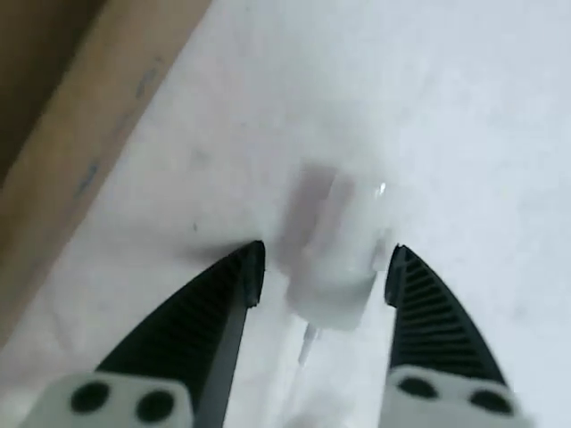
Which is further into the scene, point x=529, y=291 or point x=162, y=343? point x=529, y=291
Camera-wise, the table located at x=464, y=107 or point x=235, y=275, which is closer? point x=235, y=275
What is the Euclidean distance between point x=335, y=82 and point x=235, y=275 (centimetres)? 7.0
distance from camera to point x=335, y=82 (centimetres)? 13.3
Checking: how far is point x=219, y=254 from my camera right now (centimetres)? 13.8
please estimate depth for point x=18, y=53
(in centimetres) 11.6
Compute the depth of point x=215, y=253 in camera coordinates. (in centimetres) 13.8
